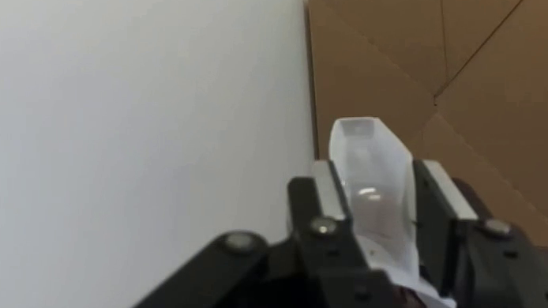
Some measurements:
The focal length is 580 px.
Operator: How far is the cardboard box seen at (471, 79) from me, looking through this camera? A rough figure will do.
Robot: approximately 117 cm
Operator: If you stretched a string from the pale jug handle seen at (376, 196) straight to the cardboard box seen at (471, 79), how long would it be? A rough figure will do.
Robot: approximately 108 cm
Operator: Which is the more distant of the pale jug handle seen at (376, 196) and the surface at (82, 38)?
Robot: the surface at (82, 38)
